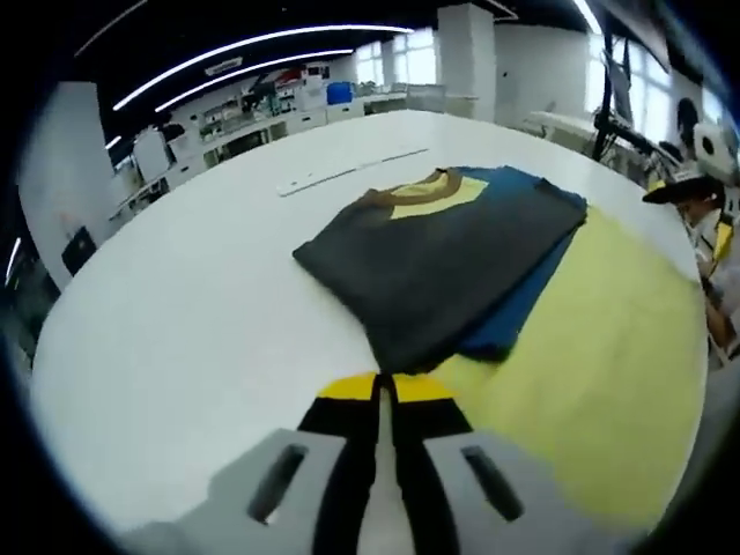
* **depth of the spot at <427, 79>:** 412.0 cm
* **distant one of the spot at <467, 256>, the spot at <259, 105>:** the spot at <259, 105>
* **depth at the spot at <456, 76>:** 314.2 cm
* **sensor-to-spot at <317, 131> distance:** 74.2 cm
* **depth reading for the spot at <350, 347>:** 14.9 cm
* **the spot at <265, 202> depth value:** 33.3 cm
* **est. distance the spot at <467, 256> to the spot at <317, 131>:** 79.4 cm
